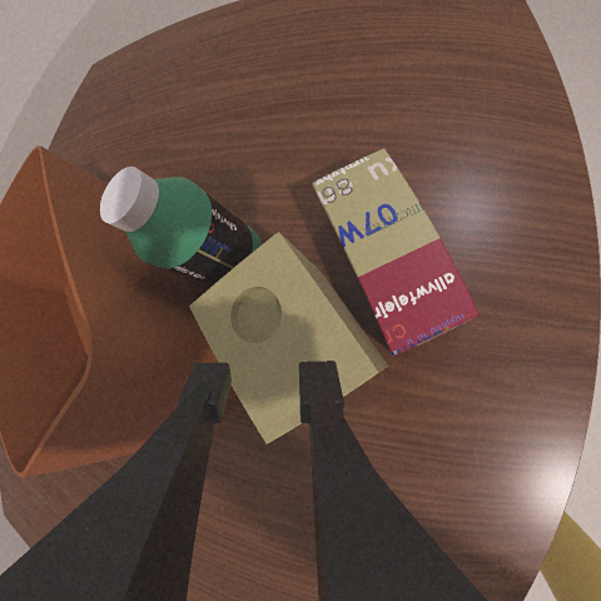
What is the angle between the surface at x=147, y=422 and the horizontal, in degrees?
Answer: 90
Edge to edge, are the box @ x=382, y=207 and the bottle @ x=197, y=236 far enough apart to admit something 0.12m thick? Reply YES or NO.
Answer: NO.
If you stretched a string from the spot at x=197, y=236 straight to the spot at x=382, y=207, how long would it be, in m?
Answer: 0.10
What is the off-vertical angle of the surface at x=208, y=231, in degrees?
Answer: 0
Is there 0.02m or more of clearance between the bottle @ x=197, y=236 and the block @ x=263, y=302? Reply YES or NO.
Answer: YES.
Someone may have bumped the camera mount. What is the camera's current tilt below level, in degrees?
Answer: 69
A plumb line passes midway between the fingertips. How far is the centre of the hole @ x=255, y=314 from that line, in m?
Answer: 0.03
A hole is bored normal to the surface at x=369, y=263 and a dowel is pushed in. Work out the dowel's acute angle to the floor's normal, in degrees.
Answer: 0
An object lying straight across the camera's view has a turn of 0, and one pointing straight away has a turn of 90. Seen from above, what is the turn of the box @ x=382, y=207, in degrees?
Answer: 68
